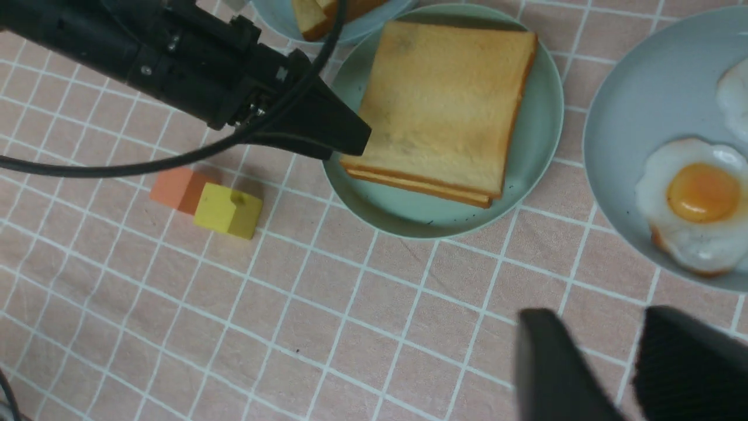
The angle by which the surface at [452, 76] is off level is 7 degrees.
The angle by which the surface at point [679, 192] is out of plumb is 72 degrees.
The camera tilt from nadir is 25 degrees.
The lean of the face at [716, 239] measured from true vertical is 81 degrees.
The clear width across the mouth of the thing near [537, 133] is 17 cm.
